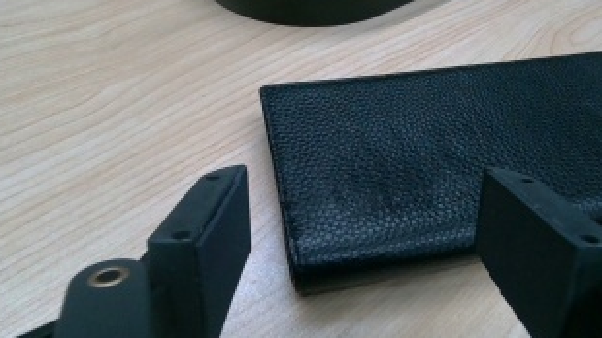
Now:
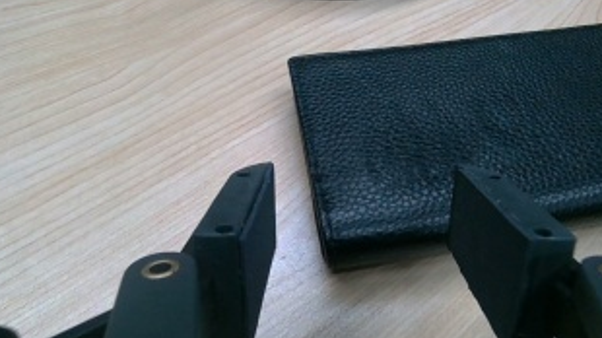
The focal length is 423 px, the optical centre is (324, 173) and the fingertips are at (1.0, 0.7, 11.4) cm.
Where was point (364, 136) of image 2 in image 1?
[331, 165]
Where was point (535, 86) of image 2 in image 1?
[491, 116]
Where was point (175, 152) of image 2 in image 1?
[148, 178]
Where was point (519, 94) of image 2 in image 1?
[477, 123]
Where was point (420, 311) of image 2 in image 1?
[384, 332]
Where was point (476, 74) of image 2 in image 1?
[438, 104]
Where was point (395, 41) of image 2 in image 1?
[364, 69]
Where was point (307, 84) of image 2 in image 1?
[278, 113]
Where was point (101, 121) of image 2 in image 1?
[74, 146]
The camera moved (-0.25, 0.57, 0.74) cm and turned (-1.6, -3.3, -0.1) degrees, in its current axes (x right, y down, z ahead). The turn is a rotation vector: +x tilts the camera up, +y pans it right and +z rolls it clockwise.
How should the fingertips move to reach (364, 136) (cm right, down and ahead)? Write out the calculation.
Match in image 1: (331, 165)
Lens distortion: small
Without the rotation = (331, 165) rotated by (1.6, 3.3, 0.1) degrees = (355, 153)
Parallax in y = 153 − 136 = 17 px
Pixels from centre = 153 − 173 = -20 px
Depth = (focal length × move down − pixels from centre × move ahead) ÷ parallax = (423 × 0.57 − (-20) × 0.74) ÷ 17 = (241.11 − (-14.8)) ÷ 17 = 255.91 ÷ 17 = 15.1 cm
Right of the camera = (x − centre x) × depth ÷ focal length = (364 − 324) × 15.1 ÷ 423 = 1.4 cm
Down from the camera = (y − centre y) × depth ÷ focal length = (136 − 173) × 15.1 ÷ 423 = -1.3 cm
From the fingertips = (right, down, depth) − fingertips = (1.4, -1.3, 15.1) − (1.0, 0.7, 11.4) = (0.4, -2.0, 3.7) cm
Would closing now pinch that exact spot? no
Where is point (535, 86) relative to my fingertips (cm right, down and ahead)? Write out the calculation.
Match in image 1: (491, 116)
Lens distortion: small
Without the rotation = (491, 116) rotated by (1.6, 3.3, 0.1) degrees = (521, 103)
Parallax in y = 103 − 86 = 17 px
Pixels from centre = 103 − 173 = -70 px
Depth = (focal length × move down − pixels from centre × move ahead) ÷ parallax = (423 × 0.57 − (-70) × 0.74) ÷ 17 = (241.11 − (-51.8)) ÷ 17 = 292.91 ÷ 17 = 17.2 cm
Right of the camera = (x − centre x) × depth ÷ focal length = (535 − 324) × 17.2 ÷ 423 = 8.6 cm
Down from the camera = (y − centre y) × depth ÷ focal length = (86 − 173) × 17.2 ÷ 423 = -3.5 cm
From the fingertips = (right, down, depth) − fingertips = (8.6, -3.5, 17.2) − (1.0, 0.7, 11.4) = (7.6, -4.2, 5.8) cm
Would closing now pinch that exact spot? no
